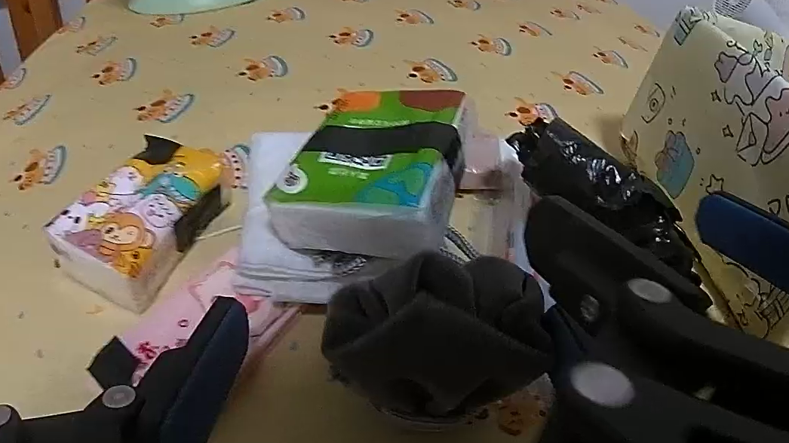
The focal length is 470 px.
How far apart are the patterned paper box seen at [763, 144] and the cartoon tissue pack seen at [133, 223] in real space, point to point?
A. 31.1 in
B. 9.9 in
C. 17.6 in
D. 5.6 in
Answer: B.
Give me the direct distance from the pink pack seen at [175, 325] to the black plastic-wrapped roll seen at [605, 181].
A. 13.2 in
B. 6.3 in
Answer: B.
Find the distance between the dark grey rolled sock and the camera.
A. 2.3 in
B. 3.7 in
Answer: B.
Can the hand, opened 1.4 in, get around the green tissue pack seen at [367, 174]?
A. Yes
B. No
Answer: B.
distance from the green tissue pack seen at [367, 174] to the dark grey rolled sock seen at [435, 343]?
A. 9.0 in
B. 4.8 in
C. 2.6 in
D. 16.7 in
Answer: C.
